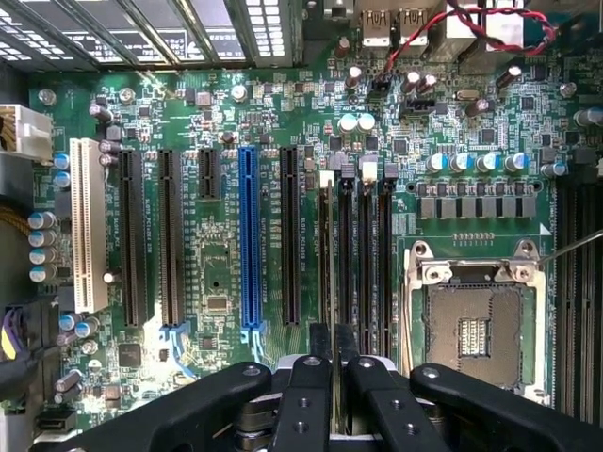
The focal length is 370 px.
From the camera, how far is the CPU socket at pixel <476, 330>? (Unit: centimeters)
19.3 centimetres
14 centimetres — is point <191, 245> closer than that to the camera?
nope
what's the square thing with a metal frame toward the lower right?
a cpu socket
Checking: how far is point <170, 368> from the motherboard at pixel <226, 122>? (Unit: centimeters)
13.2 centimetres
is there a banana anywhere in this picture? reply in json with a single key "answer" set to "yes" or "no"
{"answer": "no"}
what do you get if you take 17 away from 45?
45 minus 17 is 28.
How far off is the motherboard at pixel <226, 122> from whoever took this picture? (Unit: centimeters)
19.0 centimetres
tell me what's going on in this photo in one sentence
a black gripper reaches in over a green computer motherboard with expansion slots, memory slots and lots of small components.
